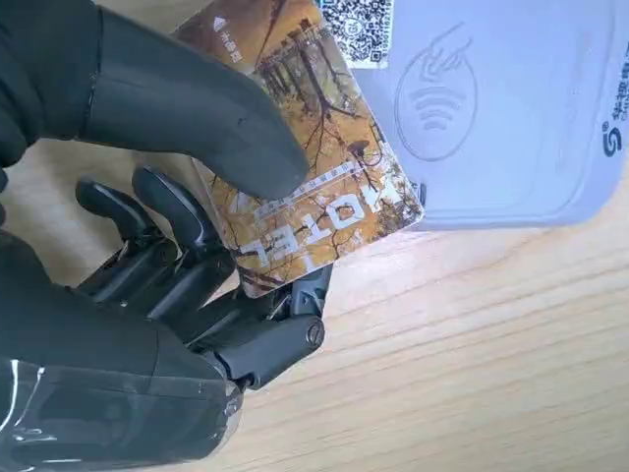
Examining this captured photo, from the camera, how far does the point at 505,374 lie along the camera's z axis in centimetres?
20.9

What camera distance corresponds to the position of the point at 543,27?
144 millimetres

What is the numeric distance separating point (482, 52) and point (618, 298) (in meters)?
0.13

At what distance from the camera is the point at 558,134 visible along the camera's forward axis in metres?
0.16

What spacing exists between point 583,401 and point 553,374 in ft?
0.08

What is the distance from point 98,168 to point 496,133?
0.15m

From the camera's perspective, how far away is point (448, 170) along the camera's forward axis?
15.6cm

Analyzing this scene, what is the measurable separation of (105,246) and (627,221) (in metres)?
0.23

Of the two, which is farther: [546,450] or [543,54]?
[546,450]

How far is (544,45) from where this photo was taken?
0.480 ft

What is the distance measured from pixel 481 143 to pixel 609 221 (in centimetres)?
7.9

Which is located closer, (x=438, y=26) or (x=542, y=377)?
(x=438, y=26)

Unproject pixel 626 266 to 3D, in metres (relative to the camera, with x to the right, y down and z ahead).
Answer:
(0.138, 0.014, 0.194)

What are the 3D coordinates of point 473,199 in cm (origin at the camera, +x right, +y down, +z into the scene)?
(5.9, -1.4, 16.1)

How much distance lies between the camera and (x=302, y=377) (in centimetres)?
19.9

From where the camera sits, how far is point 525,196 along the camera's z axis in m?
0.16

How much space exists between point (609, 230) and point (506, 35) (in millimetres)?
100

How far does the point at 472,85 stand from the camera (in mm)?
148

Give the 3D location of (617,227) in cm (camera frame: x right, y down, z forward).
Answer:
(13.0, -0.4, 18.8)

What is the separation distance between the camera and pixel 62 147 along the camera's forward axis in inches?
6.49
